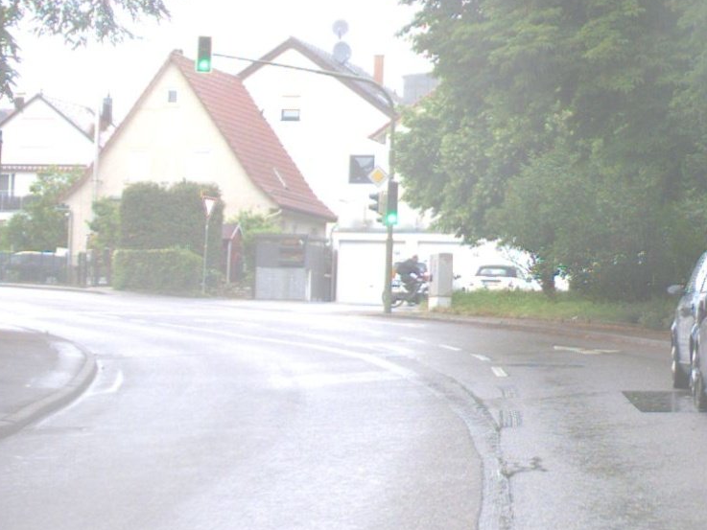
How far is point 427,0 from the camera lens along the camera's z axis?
218 ft

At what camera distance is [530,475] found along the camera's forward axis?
70.4 feet

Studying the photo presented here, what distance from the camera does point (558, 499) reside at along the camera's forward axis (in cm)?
1973

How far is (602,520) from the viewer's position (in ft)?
60.5

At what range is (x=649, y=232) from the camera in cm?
7468

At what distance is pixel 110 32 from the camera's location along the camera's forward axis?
54141 mm
